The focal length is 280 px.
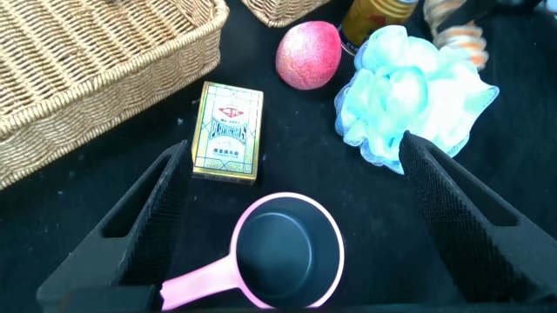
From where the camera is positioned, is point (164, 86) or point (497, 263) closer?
point (497, 263)

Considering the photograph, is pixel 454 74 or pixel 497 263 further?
pixel 454 74

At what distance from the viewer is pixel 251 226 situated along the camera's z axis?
25.5cm

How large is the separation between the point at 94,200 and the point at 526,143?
0.53 meters

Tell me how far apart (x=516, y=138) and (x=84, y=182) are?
20.57 inches

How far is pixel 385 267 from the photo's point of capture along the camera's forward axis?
0.27 metres

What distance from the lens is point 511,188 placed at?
0.35 m

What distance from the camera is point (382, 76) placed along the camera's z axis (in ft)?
0.84

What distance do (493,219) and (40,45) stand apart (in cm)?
35.6

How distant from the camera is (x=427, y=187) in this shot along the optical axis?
100 mm

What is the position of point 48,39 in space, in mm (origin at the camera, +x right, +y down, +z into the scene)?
(-214, -110, 265)

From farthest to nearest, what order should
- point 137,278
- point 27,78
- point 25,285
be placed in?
point 27,78
point 25,285
point 137,278

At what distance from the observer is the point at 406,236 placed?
292mm

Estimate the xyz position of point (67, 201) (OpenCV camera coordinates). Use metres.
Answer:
(-0.168, 0.038, 0.228)

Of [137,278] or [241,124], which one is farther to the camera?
[241,124]

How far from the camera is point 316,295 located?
0.22 metres

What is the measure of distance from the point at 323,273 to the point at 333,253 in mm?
22

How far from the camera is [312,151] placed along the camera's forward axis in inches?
11.88

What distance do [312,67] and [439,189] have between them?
0.713ft

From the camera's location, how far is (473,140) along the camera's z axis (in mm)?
367

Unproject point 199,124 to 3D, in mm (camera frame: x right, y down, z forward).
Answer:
(-68, -28, 260)

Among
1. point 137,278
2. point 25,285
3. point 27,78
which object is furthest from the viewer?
point 27,78

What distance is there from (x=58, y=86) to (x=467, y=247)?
0.32 meters
